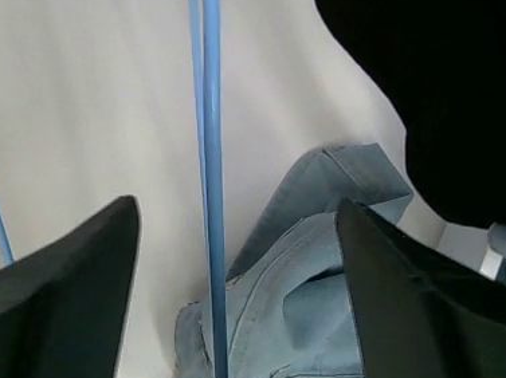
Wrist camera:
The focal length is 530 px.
Q: whats the distance gripper tips -> the light denim shirt near column 295, row 371
Use a full sentence.
A: The separation between the fingertips and the light denim shirt near column 295, row 371 measures 28.2 centimetres.
